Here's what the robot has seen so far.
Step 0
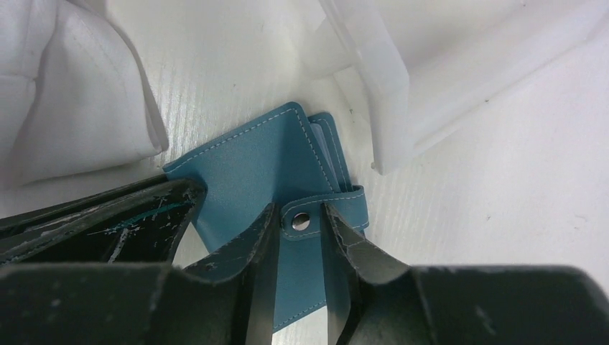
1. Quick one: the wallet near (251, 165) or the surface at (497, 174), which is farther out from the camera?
the surface at (497, 174)
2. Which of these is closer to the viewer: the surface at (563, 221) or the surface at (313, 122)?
the surface at (313, 122)
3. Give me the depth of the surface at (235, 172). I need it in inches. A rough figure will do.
~6 inches
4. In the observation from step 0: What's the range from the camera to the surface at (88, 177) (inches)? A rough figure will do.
~6 inches
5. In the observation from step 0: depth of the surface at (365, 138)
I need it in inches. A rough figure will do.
~6 inches
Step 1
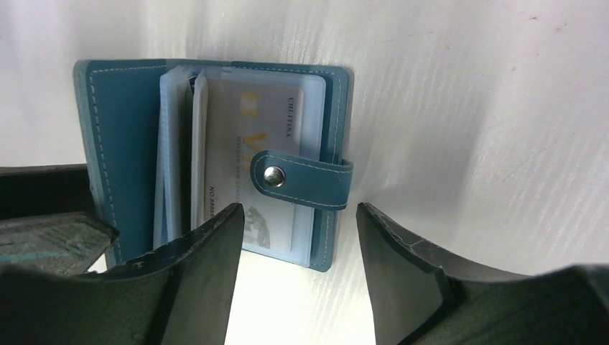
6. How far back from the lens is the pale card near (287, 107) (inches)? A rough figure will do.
~5 inches
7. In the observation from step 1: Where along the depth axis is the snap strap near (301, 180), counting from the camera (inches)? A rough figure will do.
~5 inches
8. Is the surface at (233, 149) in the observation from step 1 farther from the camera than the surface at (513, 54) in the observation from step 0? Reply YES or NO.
YES
